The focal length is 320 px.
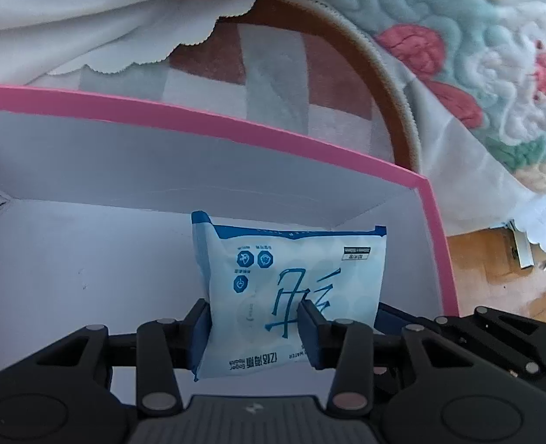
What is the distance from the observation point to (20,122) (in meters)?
0.102

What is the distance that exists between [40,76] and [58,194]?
0.092 m

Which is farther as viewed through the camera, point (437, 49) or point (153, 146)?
point (437, 49)

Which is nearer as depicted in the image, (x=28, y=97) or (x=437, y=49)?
(x=28, y=97)

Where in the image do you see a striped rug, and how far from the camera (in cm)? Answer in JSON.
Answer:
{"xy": [274, 76], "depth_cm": 25.7}

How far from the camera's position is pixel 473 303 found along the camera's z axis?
1.401 feet

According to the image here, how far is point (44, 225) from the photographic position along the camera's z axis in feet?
0.556

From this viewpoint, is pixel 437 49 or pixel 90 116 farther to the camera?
pixel 437 49

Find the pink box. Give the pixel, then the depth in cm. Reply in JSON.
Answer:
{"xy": [179, 112], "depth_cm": 12.5}

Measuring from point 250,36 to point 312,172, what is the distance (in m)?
0.143

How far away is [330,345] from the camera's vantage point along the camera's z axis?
0.102m

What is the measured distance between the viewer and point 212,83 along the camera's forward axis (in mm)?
245

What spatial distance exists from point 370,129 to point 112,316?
23.0 cm

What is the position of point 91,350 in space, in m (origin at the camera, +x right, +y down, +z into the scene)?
(-0.049, 0.035, 0.074)

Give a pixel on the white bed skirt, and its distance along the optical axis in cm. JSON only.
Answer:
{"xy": [74, 19], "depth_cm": 16.0}

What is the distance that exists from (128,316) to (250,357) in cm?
8.9

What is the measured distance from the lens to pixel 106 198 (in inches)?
7.29

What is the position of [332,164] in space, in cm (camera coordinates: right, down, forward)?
(3.4, -3.2, 18.0)

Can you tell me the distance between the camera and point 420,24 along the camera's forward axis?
0.497 ft

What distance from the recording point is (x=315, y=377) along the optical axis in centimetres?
22.5
